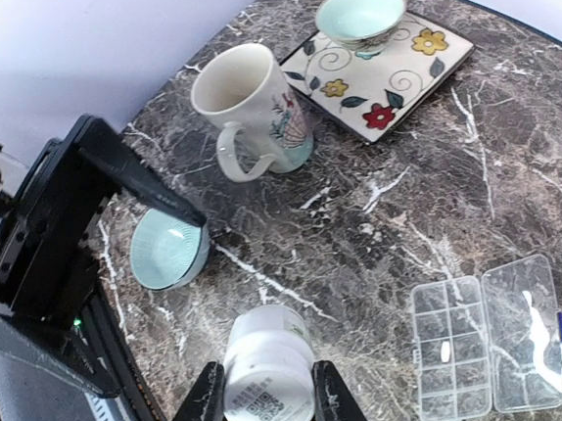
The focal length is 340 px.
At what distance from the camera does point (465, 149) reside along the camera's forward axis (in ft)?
1.058

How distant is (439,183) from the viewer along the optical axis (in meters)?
0.323

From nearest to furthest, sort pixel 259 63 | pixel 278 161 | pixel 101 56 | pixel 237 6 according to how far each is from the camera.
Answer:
pixel 259 63, pixel 278 161, pixel 101 56, pixel 237 6

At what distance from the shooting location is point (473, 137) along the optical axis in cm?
32.3

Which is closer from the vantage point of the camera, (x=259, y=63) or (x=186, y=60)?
(x=259, y=63)

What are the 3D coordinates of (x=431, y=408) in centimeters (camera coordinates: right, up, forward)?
(13.7, -17.8, 24.6)

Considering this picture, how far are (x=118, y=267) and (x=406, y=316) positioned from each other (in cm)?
40.3

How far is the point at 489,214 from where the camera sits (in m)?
0.290

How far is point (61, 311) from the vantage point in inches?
6.50

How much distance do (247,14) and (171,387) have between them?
2.140ft

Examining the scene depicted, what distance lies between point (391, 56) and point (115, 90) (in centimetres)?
51.4

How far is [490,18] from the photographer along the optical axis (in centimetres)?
36.4

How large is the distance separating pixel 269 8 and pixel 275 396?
2.146 ft

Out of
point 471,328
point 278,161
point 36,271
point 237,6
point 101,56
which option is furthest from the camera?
point 237,6

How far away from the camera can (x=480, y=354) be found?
24.7cm

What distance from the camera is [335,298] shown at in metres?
0.325

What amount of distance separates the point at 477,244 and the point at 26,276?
357 millimetres

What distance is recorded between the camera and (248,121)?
0.299 m

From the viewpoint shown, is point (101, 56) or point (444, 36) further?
point (101, 56)

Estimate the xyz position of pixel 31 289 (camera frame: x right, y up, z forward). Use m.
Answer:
(-0.140, -0.045, 0.149)

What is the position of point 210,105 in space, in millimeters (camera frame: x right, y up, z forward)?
(-72, 107, 324)

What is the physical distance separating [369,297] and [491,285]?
0.119 m

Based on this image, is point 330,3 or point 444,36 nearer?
point 444,36
